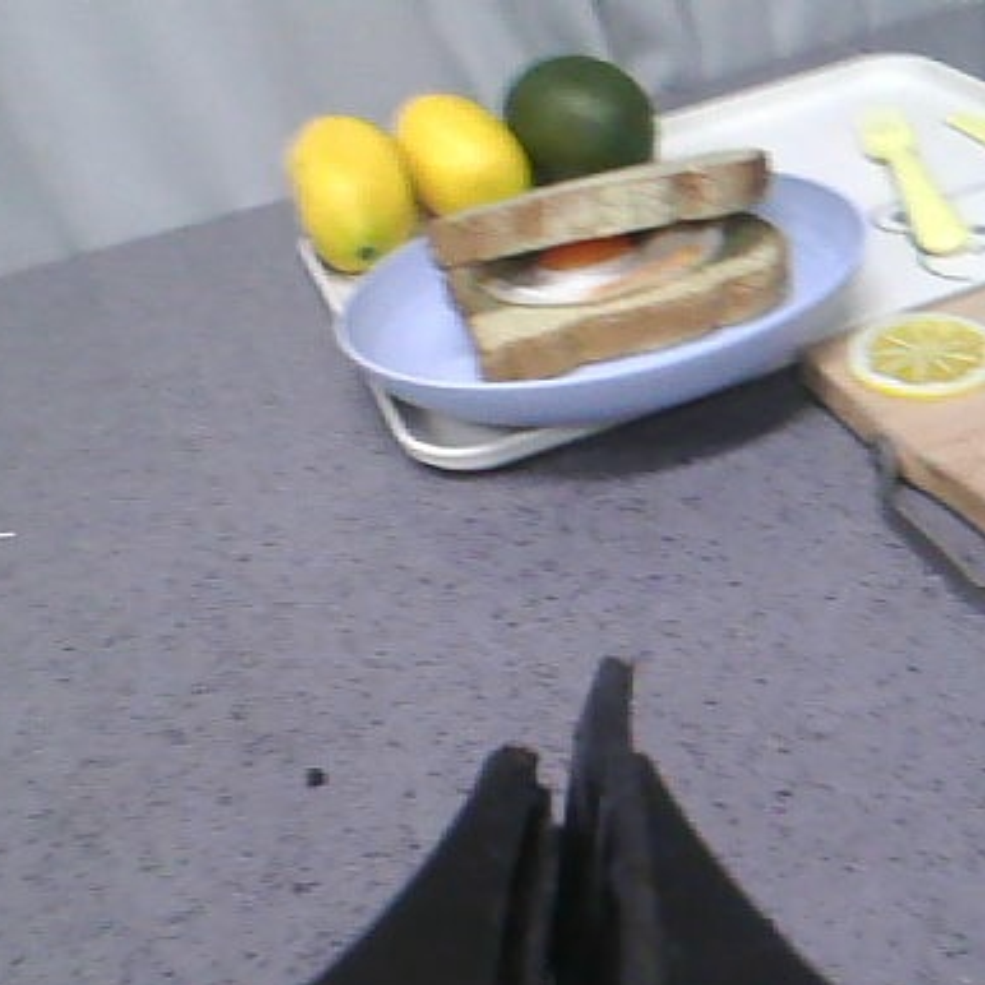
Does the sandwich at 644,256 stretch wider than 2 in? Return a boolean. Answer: True
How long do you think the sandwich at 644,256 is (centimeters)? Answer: My estimate is 14.1 cm.
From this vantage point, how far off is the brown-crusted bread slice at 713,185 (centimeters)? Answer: It's about 49.0 cm away.
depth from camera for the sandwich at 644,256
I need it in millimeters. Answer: I'd say 511 mm.
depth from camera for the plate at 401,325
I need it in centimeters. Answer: It's 55.6 cm away.
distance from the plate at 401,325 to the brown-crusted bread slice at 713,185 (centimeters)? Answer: Roughly 15.3 cm.
